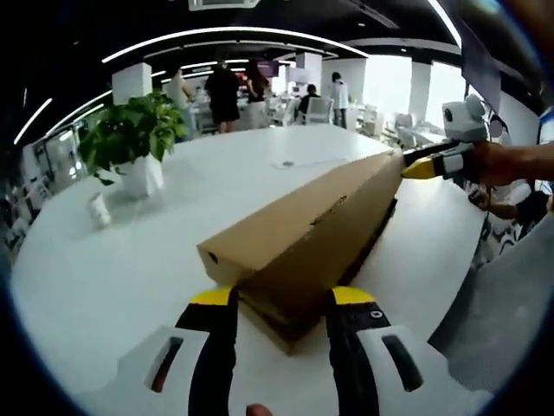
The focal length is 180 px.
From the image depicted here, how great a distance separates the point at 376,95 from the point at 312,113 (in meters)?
3.255

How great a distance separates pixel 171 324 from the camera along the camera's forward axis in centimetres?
18.4

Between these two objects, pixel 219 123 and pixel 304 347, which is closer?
pixel 304 347

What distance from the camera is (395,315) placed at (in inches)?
7.82

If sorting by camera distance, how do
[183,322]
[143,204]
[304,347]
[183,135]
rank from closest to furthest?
[183,322], [304,347], [143,204], [183,135]

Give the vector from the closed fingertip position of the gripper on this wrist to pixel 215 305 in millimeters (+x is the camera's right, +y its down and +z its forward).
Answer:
(-34, 2, -41)

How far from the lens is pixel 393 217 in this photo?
38.3 cm

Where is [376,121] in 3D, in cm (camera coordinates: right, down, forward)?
(244.2, -224.4, 397.0)

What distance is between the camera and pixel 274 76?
9.240 feet

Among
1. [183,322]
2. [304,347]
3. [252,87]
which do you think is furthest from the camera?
[252,87]

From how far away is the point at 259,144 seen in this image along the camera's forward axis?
0.791 meters

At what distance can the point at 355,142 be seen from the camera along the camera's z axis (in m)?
0.882

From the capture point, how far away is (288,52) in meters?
4.814

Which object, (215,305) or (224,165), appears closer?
(215,305)

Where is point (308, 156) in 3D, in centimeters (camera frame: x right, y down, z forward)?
(9.4, -19.2, 66.6)

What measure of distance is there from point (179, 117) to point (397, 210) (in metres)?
0.672

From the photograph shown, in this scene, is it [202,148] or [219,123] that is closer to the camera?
[202,148]

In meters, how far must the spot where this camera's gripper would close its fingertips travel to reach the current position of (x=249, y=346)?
0.138

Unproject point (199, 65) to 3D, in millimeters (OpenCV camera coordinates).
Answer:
(-2862, -4854, 4366)

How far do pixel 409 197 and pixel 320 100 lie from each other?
9.642ft

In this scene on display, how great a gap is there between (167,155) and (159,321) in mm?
784

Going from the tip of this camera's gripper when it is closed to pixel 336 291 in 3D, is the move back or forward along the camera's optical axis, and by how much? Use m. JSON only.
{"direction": "back", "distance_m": 0.028}

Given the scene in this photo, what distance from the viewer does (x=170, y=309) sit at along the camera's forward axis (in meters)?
0.202

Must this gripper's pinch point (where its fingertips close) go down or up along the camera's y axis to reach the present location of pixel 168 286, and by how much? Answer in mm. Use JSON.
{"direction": "down", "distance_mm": 76}

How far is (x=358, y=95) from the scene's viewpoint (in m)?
4.686

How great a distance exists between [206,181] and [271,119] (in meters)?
2.901

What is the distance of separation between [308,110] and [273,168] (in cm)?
276.2
